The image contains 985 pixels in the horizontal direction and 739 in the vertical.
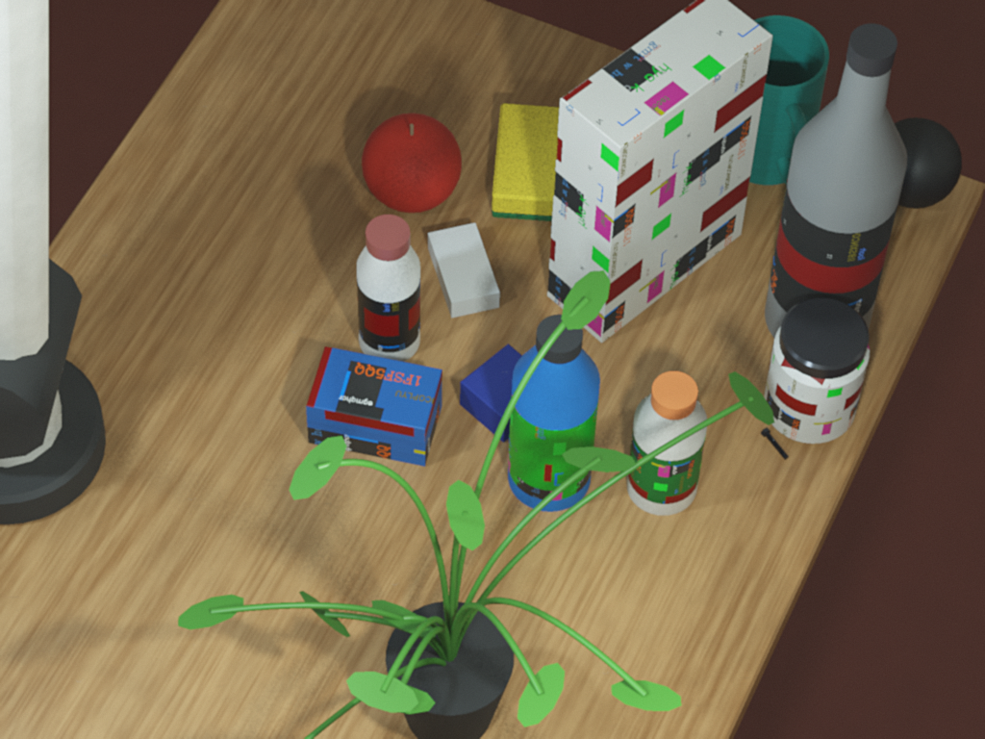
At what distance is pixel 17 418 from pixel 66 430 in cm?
10.5

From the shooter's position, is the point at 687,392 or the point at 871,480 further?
the point at 871,480

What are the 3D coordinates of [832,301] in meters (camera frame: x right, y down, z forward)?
(0.231, -0.046, 1.909)

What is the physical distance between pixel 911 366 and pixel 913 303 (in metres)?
1.108

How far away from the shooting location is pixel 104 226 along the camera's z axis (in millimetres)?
2050

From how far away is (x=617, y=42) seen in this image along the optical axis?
11.077ft

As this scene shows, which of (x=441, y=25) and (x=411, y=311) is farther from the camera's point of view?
(x=441, y=25)

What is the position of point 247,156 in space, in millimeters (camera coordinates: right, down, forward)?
(-182, -159, 2089)

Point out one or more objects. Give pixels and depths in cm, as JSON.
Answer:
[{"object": "bottle", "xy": [389, 291], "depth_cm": 191.4}, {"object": "block", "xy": [463, 270], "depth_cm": 201.2}]

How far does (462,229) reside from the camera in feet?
6.669

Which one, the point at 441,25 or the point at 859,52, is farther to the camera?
the point at 441,25

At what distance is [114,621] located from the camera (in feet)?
6.127

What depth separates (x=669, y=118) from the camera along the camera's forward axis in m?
1.842

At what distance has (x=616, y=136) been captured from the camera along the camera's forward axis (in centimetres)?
182.1

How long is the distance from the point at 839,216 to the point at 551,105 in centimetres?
33.7

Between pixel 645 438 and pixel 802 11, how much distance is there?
165.0 centimetres

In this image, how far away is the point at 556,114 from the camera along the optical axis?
2083 mm

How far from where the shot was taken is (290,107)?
2.116 meters
